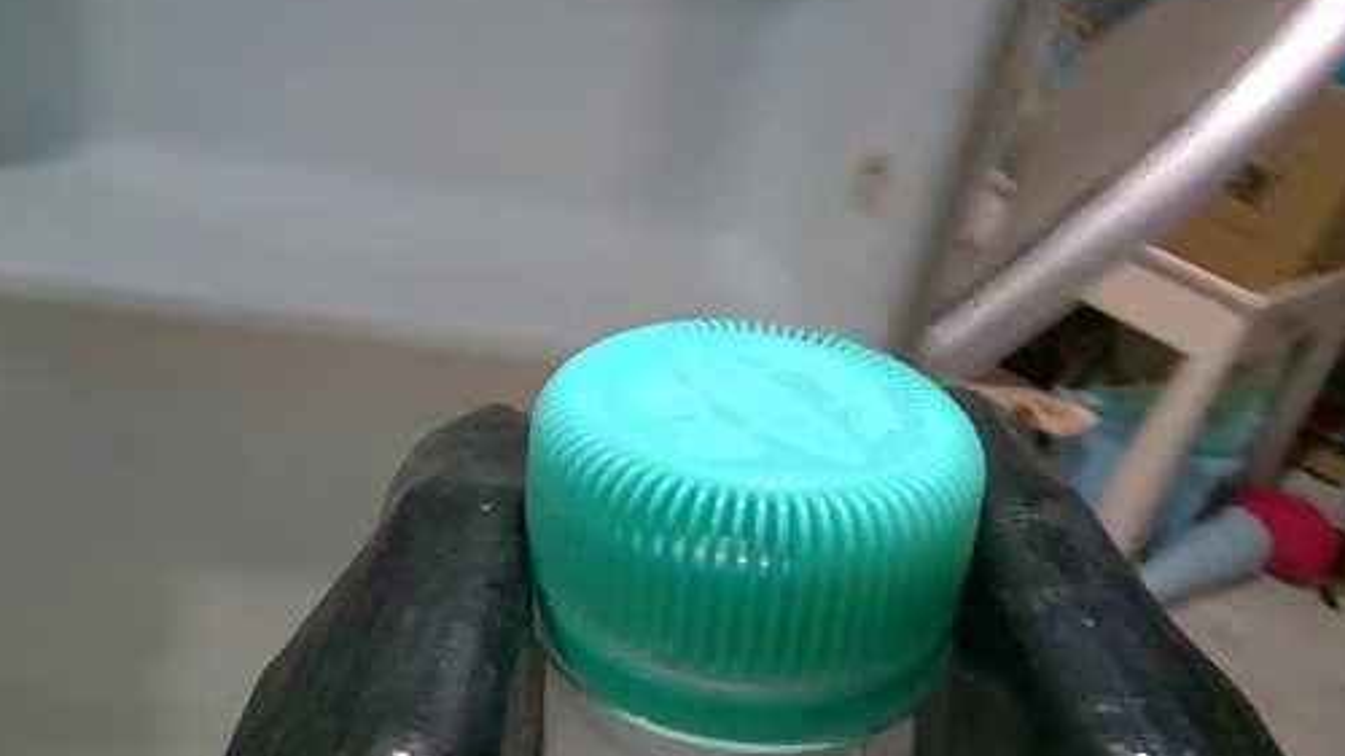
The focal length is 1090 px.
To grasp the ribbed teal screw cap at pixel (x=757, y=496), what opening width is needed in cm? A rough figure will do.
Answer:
3 cm
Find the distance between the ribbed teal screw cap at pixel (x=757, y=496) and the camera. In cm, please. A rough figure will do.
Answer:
6 cm
